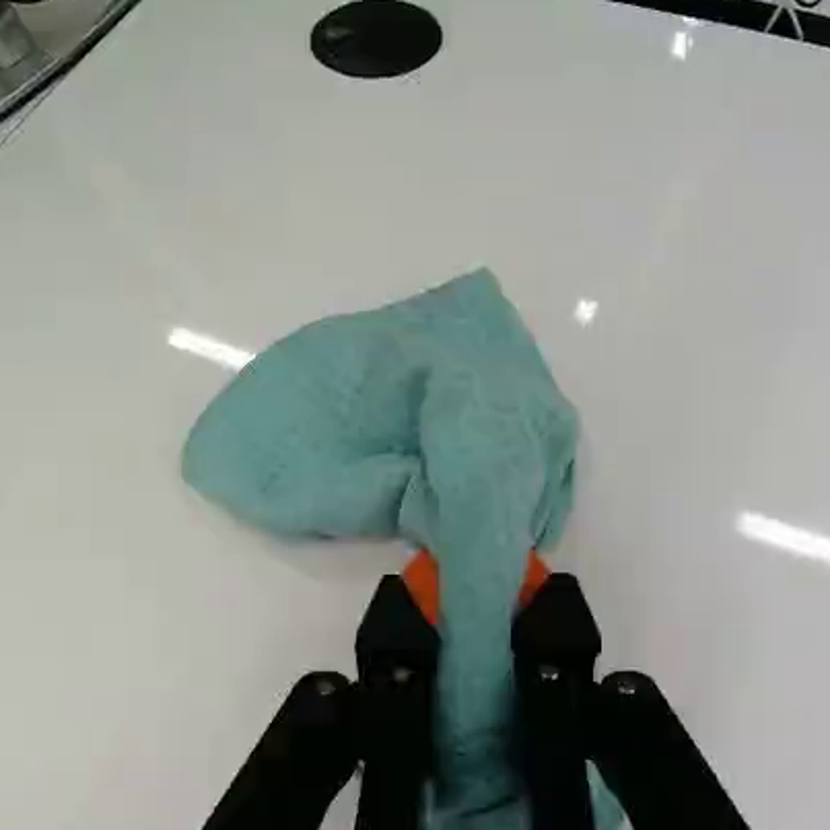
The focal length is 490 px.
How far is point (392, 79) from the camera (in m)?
0.315
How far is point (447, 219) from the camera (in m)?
0.274
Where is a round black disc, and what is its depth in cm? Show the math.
Position in the image: (373, 38)
Edges: (312, 39), (441, 39)
Size in the image = 441 - 312 = 129 px
Real size: about 8.8 cm
Depth = focal length * real size / size in the image = 490 * 8.8 / 129 = 33.4 cm
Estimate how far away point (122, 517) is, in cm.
21.4
